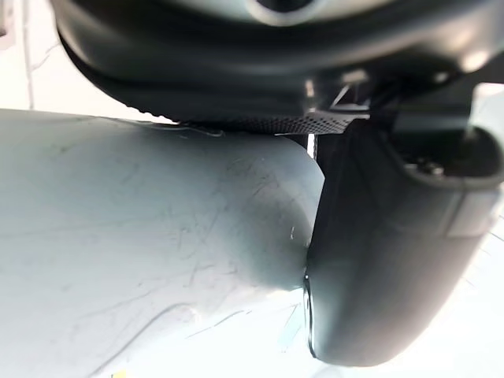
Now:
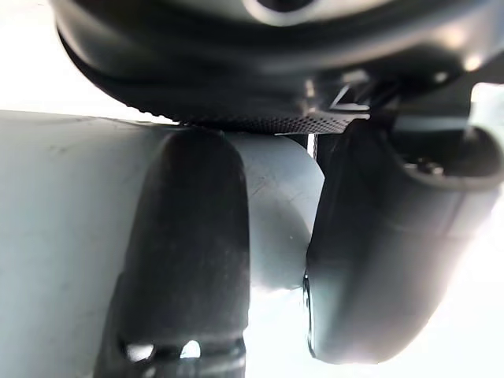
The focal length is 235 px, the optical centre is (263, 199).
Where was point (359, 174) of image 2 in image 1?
on the gripper
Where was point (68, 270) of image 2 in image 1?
out of view
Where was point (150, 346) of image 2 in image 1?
out of view
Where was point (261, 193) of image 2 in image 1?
moved
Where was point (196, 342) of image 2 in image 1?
out of view
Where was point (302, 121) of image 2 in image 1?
on the gripper
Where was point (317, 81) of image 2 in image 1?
on the gripper
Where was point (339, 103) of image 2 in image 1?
on the gripper
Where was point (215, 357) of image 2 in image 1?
out of view
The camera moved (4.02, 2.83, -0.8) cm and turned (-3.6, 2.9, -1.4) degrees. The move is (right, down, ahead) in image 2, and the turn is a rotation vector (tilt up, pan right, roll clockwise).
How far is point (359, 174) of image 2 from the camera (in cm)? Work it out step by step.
In image 1: it moves with the camera, so can't triangulate
Depth ≈ 4.9 cm
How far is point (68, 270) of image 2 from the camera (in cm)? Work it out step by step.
In image 1: out of view, so can't triangulate
Depth ≈ 6.0 cm
